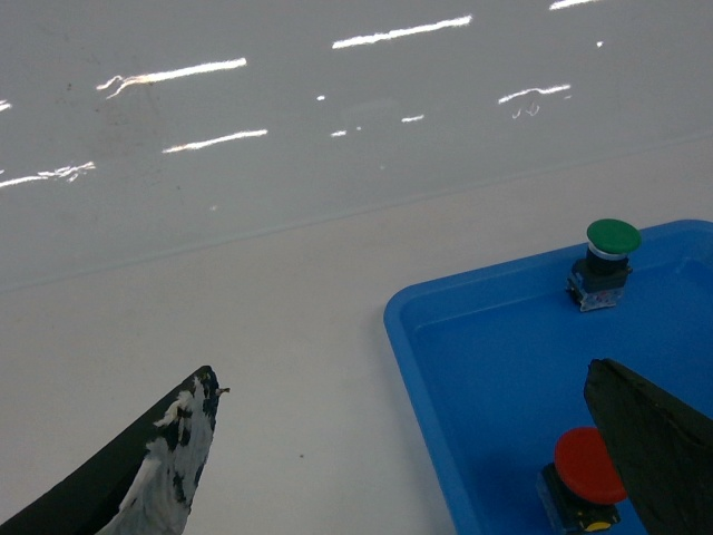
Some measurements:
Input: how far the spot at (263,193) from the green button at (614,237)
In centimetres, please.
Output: around 35.6 cm
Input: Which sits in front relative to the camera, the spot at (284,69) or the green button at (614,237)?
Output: the green button at (614,237)
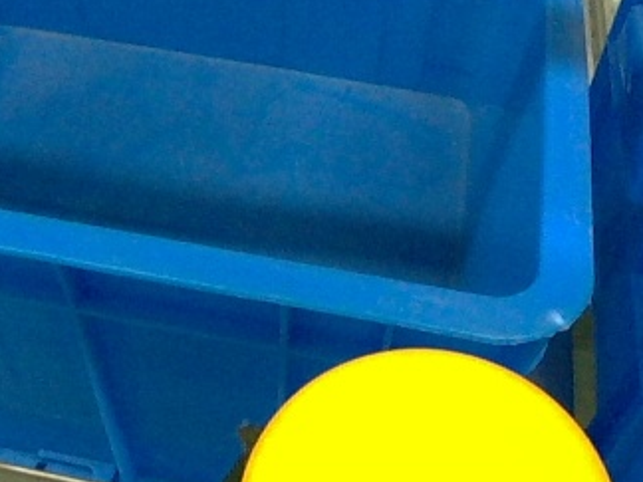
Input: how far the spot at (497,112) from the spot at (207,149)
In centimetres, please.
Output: around 17.8 cm
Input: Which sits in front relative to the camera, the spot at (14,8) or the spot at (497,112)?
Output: the spot at (497,112)
